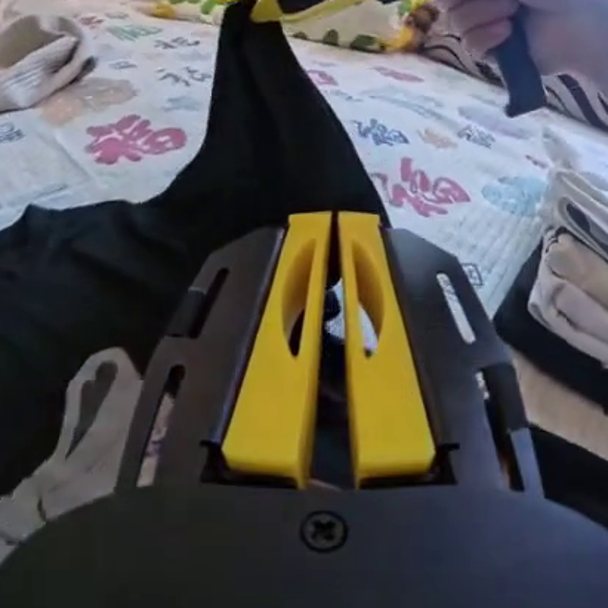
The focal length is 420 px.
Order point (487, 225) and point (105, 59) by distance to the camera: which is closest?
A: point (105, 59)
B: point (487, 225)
B: point (487, 225)
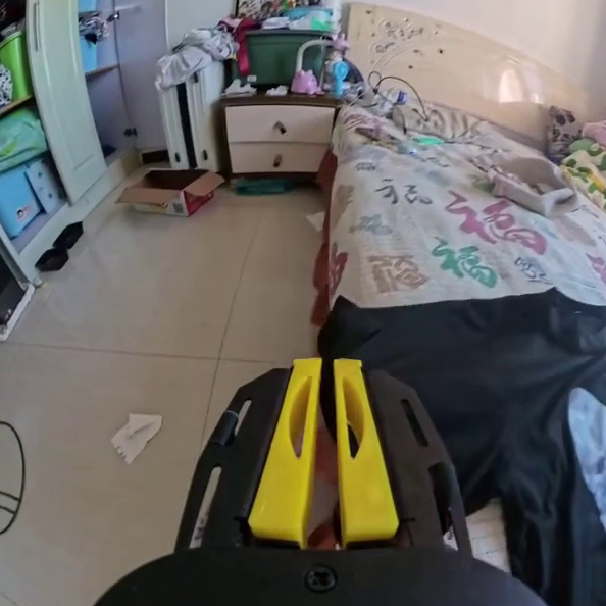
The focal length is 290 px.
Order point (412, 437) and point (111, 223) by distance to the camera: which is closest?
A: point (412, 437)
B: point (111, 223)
A: point (412, 437)
